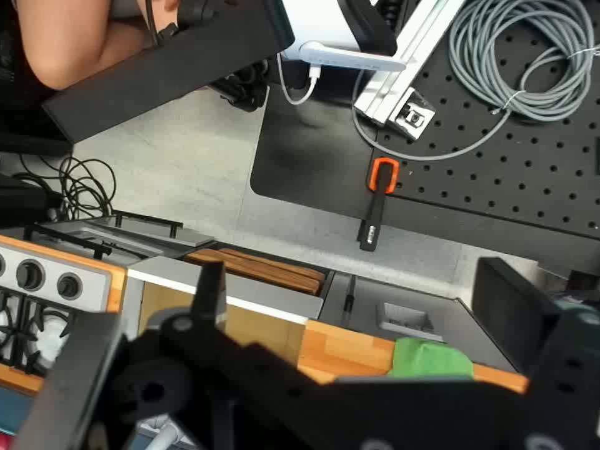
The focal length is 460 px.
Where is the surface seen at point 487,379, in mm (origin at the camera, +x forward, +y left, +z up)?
(706, -280, -233)

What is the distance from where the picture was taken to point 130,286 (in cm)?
83.0

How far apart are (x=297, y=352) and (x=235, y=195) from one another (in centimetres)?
65.9

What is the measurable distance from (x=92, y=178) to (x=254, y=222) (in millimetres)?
562

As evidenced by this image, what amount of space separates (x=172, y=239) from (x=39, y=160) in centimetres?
65.9

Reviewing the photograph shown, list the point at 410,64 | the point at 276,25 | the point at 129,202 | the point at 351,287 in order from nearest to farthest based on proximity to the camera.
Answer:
the point at 276,25 < the point at 410,64 < the point at 351,287 < the point at 129,202

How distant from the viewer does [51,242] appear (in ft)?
2.979

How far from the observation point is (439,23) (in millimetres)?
503

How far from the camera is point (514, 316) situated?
139 millimetres

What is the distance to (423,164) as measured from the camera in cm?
54.4

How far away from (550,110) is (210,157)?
1.042m

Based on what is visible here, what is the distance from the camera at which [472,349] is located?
31.59 inches

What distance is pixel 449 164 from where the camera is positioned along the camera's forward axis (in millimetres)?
538

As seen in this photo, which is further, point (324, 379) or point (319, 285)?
point (319, 285)

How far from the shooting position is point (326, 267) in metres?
1.351

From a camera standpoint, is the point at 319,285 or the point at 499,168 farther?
the point at 319,285

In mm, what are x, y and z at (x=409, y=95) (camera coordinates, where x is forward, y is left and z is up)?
(528, -123, 147)

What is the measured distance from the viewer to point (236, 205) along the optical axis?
1.387 meters

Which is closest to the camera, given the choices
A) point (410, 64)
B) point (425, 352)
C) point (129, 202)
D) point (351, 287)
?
point (410, 64)

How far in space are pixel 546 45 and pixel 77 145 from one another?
1380mm

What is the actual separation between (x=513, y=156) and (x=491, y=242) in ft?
0.327

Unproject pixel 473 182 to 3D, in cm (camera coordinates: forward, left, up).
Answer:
(53.4, -19.7, 4.9)
